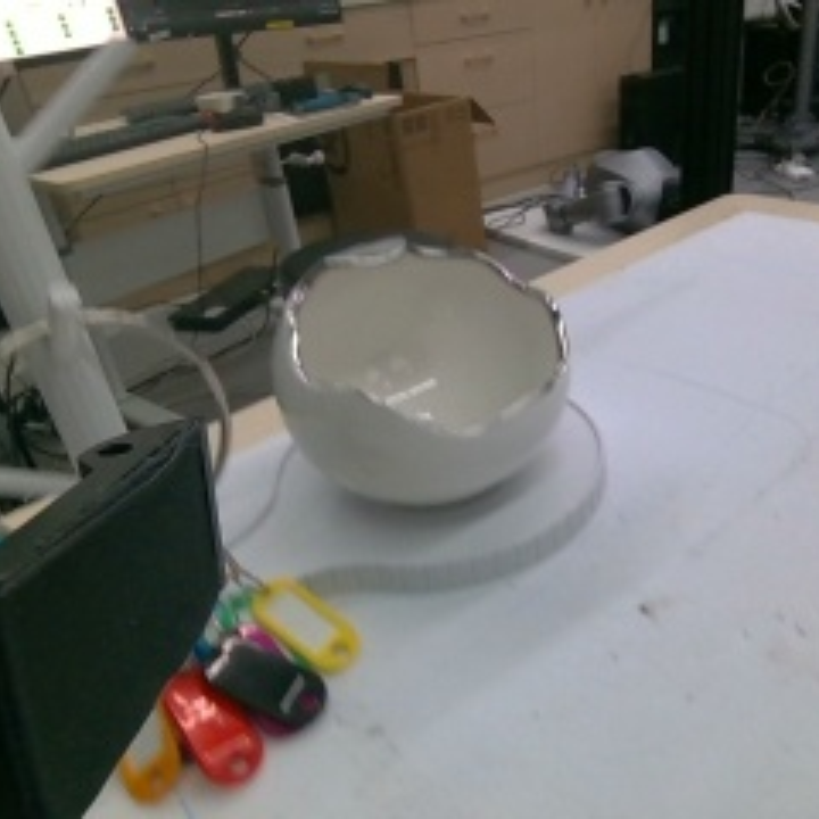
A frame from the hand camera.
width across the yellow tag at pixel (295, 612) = 23 millimetres
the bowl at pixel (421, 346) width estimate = 128 millimetres
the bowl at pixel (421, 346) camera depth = 388 millimetres
